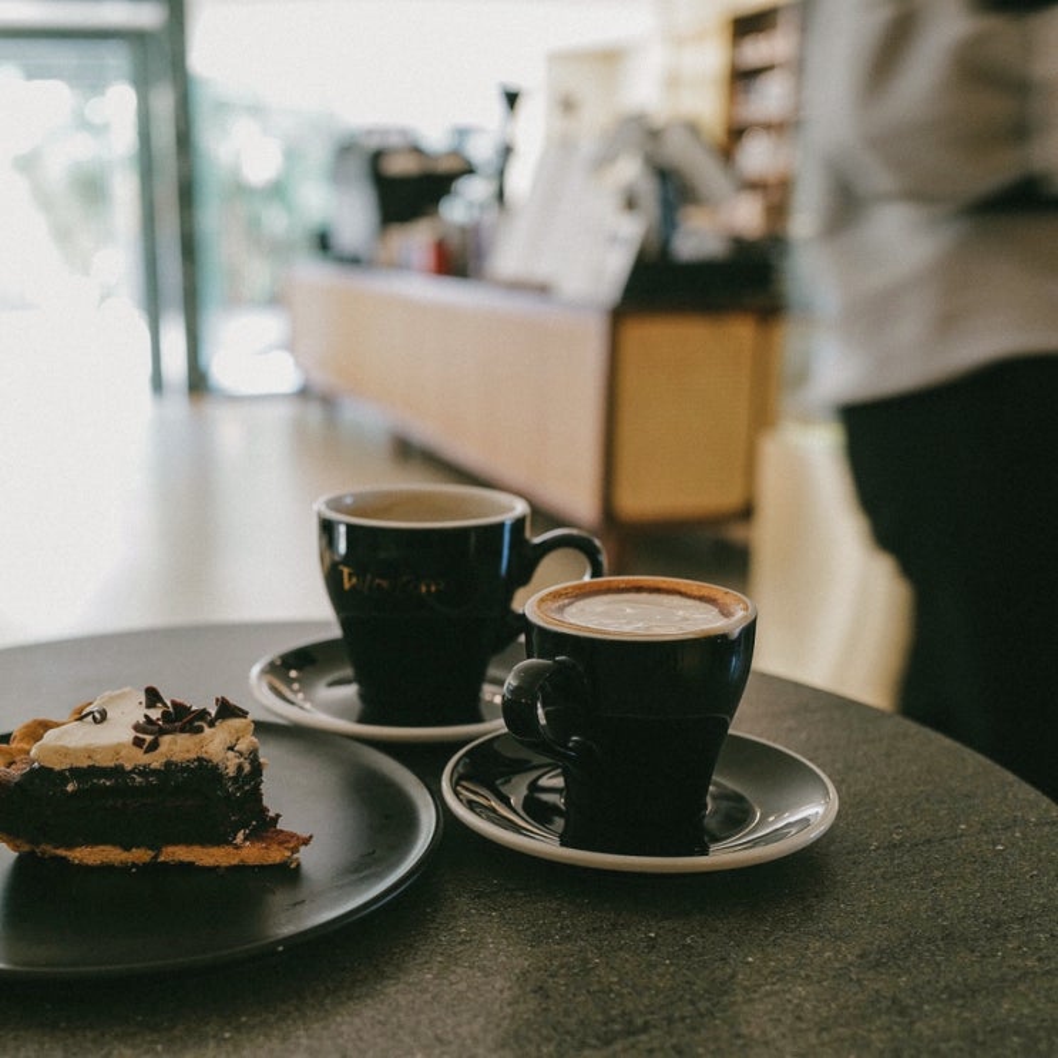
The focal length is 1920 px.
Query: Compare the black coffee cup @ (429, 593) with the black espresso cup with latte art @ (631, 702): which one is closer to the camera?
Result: The black espresso cup with latte art is closer.
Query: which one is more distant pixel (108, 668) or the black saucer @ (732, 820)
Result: Looks like pixel (108, 668).
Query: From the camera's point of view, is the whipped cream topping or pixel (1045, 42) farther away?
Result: Pixel (1045, 42), by depth.
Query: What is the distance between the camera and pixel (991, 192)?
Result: Close to 109.3 cm.
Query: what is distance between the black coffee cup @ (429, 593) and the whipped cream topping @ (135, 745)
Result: Estimated: 15.8 cm.
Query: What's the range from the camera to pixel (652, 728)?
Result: Roughly 68.2 cm from the viewpoint.
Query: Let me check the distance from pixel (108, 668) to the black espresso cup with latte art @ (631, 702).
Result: 31.8 cm
